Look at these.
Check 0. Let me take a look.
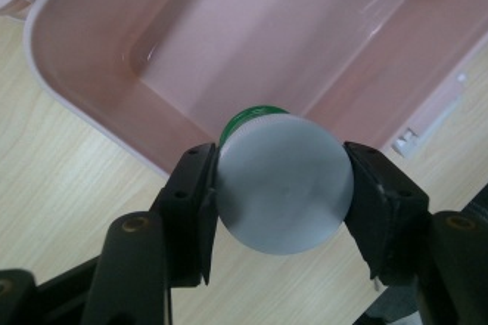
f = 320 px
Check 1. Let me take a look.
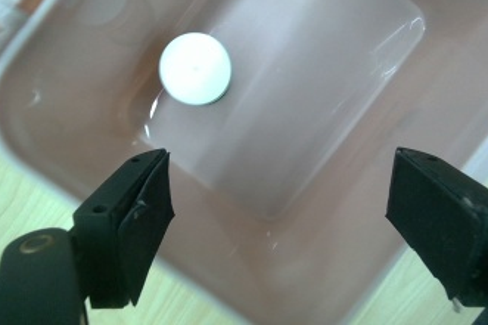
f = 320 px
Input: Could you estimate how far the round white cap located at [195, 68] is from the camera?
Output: approximately 18.0 cm
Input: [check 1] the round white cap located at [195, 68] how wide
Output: approximately 4.1 cm
